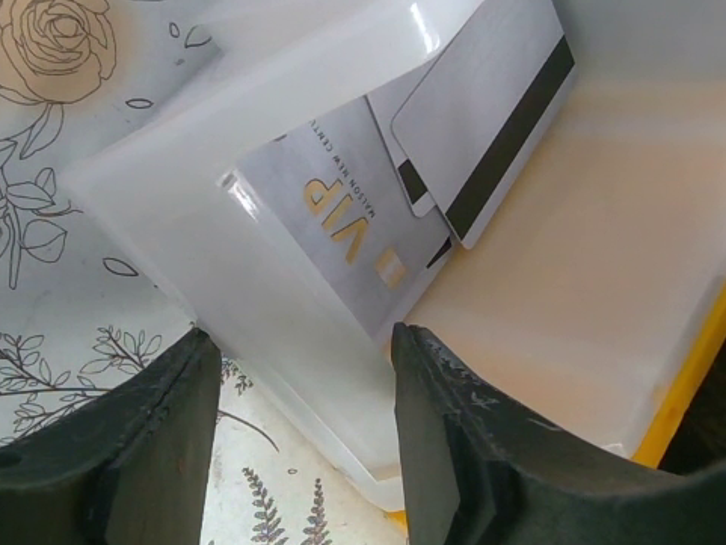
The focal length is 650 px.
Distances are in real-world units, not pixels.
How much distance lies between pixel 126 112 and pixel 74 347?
2.11 inches

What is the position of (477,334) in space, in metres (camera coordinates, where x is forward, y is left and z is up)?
(0.192, -0.033, -0.018)

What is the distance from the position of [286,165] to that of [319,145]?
12 mm

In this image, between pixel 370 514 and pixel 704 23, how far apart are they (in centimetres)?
18.7

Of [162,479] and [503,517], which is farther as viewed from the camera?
[162,479]

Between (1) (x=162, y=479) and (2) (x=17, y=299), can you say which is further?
(2) (x=17, y=299)

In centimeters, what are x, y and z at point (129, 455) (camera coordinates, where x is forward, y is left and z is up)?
(7.4, 2.7, -2.1)

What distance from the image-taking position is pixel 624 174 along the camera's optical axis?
0.681 ft

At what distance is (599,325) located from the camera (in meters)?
0.177

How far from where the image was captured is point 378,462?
162mm

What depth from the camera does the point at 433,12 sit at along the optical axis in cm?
9.0

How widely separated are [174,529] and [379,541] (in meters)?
0.139

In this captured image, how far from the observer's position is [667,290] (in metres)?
0.174

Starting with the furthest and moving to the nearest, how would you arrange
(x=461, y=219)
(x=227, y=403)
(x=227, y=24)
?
(x=461, y=219)
(x=227, y=403)
(x=227, y=24)

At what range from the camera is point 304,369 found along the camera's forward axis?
139 millimetres

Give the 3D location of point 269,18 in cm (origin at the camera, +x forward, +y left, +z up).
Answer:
(12.8, 1.9, 5.1)

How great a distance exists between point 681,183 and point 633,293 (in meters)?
0.042

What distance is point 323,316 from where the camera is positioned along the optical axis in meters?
0.130

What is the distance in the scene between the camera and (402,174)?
0.185 metres

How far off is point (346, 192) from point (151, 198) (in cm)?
7.3

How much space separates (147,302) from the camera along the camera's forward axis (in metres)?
0.151

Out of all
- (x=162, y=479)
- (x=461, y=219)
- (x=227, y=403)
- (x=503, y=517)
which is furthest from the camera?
(x=461, y=219)

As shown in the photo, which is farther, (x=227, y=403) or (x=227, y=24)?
(x=227, y=403)
